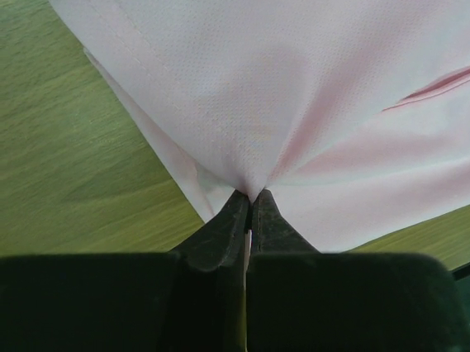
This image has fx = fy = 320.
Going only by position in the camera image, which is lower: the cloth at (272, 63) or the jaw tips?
The jaw tips.
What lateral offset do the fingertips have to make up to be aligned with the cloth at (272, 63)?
Right by 9 mm.
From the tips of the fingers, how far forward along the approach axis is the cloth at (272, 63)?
Approximately 40 mm.
